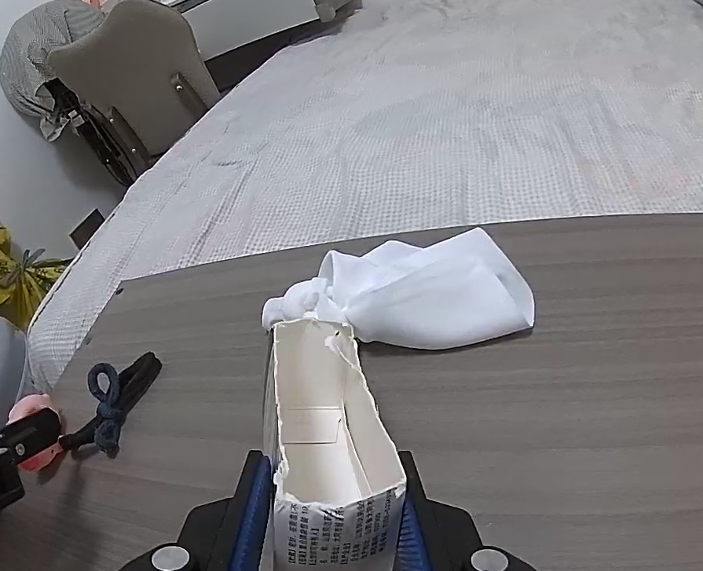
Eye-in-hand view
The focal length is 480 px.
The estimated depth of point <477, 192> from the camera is 17.3 inches.
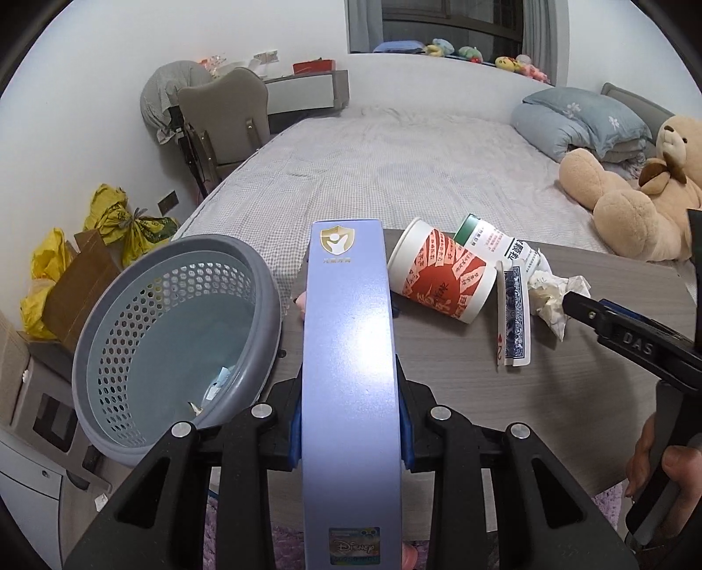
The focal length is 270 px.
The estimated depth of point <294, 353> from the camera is 8.5 inches.
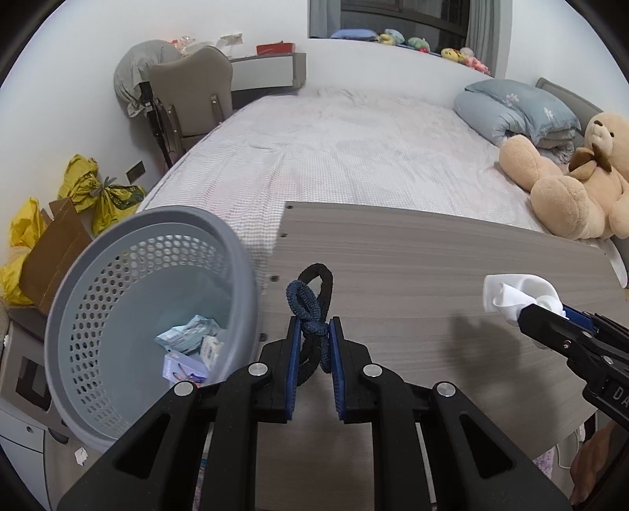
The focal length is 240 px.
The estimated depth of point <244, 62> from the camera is 36.0 inches.
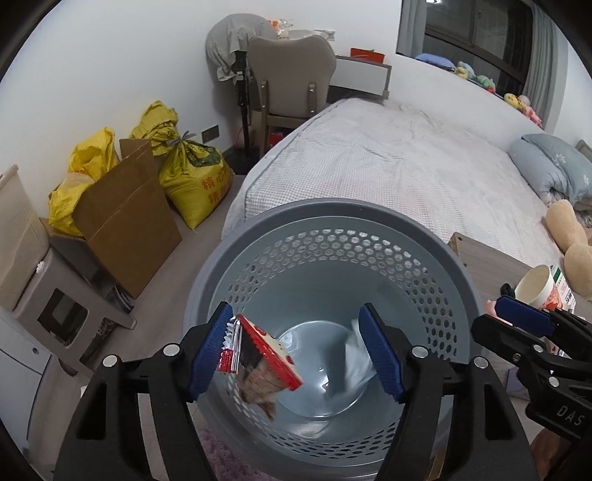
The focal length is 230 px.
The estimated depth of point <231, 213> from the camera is 20.1 inches.
